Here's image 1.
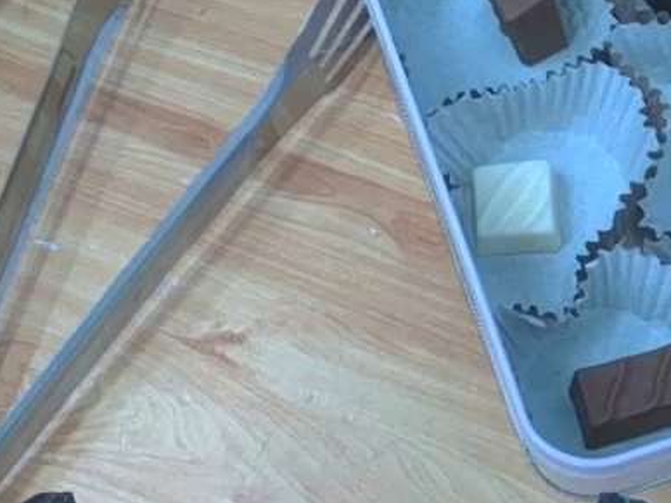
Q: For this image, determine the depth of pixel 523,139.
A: 13.8 inches
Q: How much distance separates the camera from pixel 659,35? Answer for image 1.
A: 13.3 inches
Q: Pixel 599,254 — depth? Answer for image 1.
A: 12.4 inches
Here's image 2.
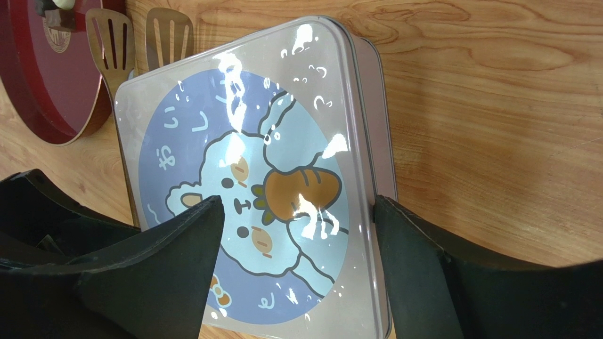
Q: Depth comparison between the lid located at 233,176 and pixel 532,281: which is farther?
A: The lid located at 233,176
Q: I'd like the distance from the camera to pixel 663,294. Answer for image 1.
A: 12.4 inches
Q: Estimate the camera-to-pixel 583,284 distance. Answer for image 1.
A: 12.3 inches
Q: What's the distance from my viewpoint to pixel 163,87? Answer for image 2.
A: 7.7 inches
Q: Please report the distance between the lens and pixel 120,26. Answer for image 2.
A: 11.7 inches
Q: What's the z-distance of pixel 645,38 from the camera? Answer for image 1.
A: 13.4 inches
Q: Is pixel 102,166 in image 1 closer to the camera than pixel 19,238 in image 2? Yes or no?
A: No
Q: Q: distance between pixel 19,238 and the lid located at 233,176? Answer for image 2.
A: 6.4 inches
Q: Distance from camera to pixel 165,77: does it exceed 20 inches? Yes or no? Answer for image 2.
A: No
